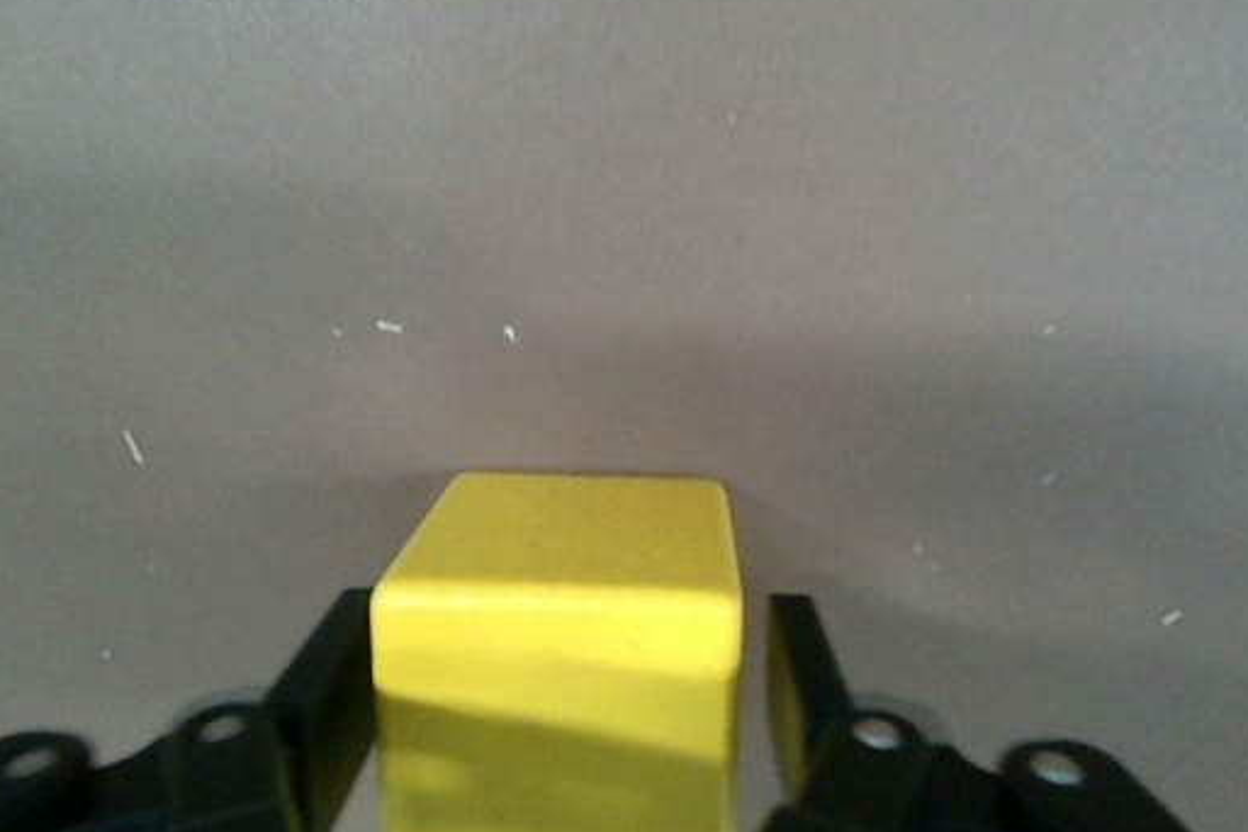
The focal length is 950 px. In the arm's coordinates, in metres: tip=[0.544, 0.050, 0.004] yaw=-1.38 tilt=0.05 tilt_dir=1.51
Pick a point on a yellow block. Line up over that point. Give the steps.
Yellow block: at (560, 645)
Spot straight below the gripper: (583, 640)
Gap right in the image ≈ 0.001 m
Gap up in the image ≈ 0.018 m
Image right, in the arm's axes = (cos(yaw), sin(yaw)) = (cos(-1.38), sin(-1.38)) = (0.190, -0.982)
Image up, in the arm's axes = (-sin(yaw), cos(yaw)) = (0.982, 0.190)
Move = gap right × image right + gap up × image up = 0.001 × (0.190, -0.982) + 0.018 × (0.982, 0.190) = (0.018, 0.002) m
Target = tip + move = (0.544, 0.050) + (0.018, 0.002) = (0.562, 0.052) m
Length of the move = √(0.018² + 0.002²) = 0.018 m
Lined up before moving (within 0.02 m)? 0.018 < 0.02, so yes
